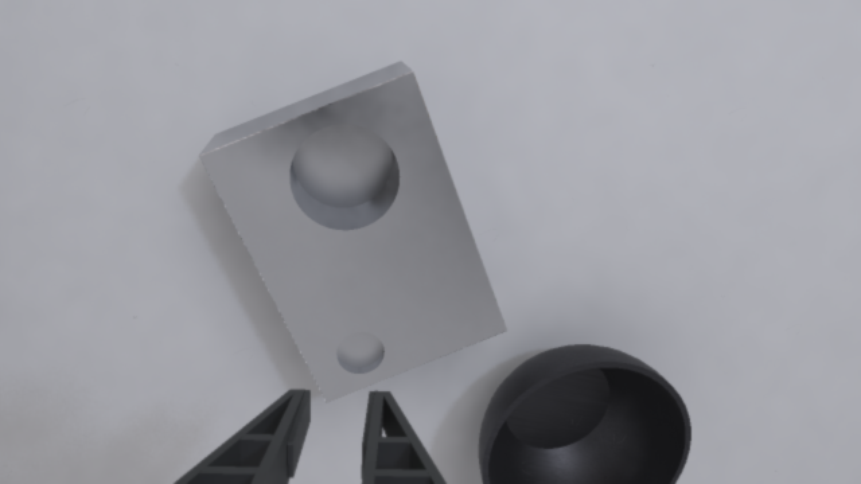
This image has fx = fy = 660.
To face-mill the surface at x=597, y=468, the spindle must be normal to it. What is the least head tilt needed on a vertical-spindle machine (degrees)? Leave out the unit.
58
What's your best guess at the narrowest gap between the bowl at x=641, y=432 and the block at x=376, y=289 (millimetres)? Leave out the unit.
31
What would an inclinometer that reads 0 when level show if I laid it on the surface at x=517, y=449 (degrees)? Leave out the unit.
48
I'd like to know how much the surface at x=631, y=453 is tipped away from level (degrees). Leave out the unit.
63
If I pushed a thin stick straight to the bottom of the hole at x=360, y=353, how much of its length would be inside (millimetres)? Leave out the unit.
6
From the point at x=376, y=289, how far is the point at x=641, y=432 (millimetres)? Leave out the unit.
203
